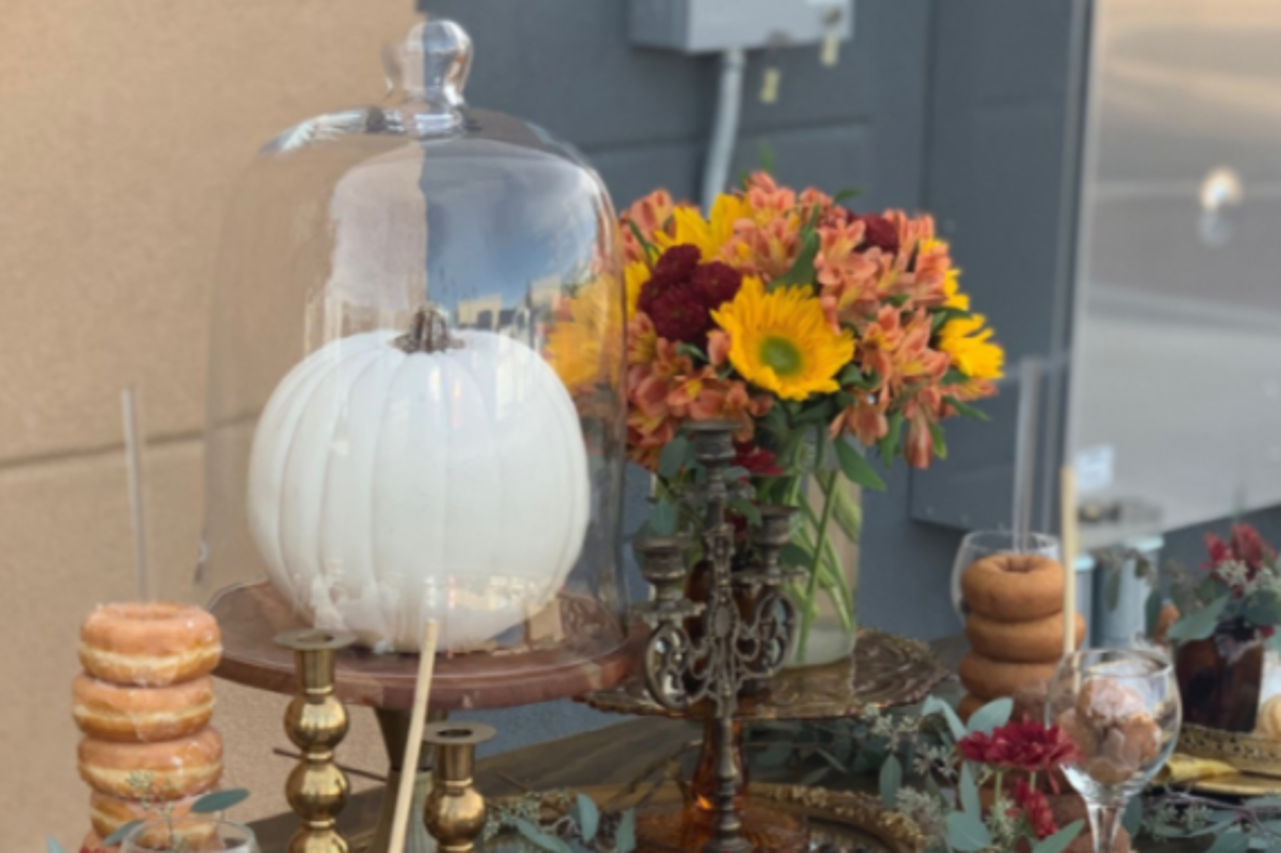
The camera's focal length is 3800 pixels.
### what is distance of the white pumpkin at 419,487 to the camera
I need it in cm.
That's 234 centimeters.

### i need the depth for the surface at 973,845
I need it in cm.
Estimated at 233 centimeters.

### Work out how far the brass tray at 827,818 is from the camera's viewpoint. I need it in cm.
Approximately 268 centimeters.

### Say the depth of the flower bouquet at 798,365. I need it in cm.
Roughly 253 centimeters.

### So how far is the ornate brass candelabra at 717,629 from the white pumpkin at 419,487 (cm)?
~26 centimeters

### Estimate how far the flower bouquet at 798,365 lies from the glass cloche dome at 422,385 in the physical scene. I need it in cm.
31 centimeters or so.

